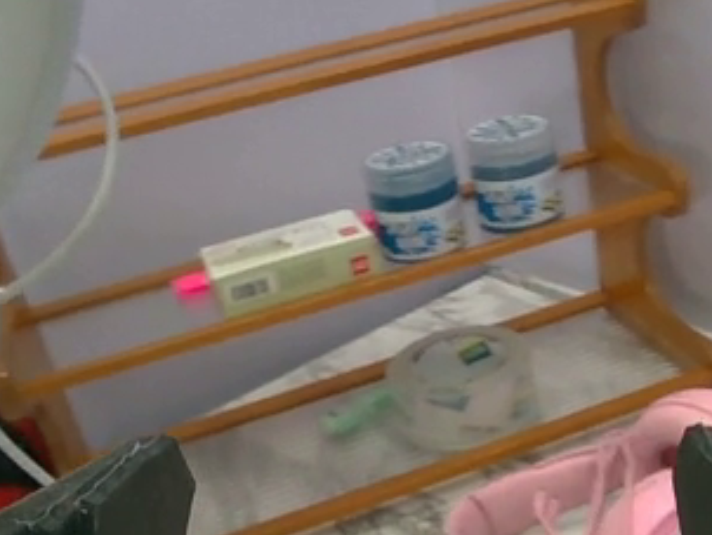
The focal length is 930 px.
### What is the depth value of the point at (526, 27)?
The distance between the lens and the point at (526, 27) is 0.633 m.

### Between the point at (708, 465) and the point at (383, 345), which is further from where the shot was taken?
Depth comparison of the point at (383, 345) and the point at (708, 465): the farther is the point at (383, 345).

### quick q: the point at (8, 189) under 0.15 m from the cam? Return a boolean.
False

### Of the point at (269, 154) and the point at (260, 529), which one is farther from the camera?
Seen from the camera, of the point at (260, 529) and the point at (269, 154) the further one is the point at (269, 154).

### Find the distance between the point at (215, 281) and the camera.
The camera is separated from the point at (215, 281) by 0.620 m.

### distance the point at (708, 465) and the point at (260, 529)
Measured point to point, the point at (708, 465) and the point at (260, 529) are 0.542 m apart.

